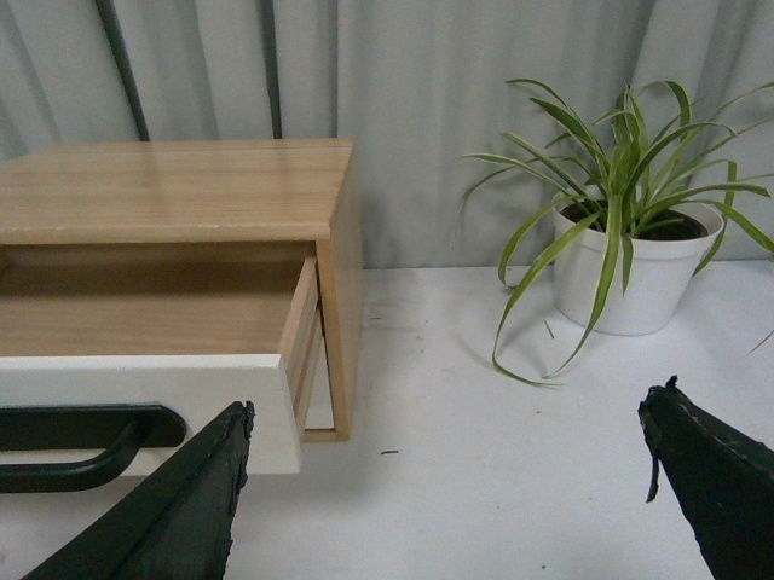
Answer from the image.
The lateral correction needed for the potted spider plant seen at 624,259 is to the right.
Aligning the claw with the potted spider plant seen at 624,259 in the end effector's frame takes 22.2cm right and 13.4cm down.
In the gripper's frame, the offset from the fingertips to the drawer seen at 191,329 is 15.9cm left, 13.7cm down and 23.0cm forward.
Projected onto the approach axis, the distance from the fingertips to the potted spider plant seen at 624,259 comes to 34.8cm.
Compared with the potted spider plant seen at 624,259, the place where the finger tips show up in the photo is lower.
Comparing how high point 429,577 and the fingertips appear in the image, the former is lower.
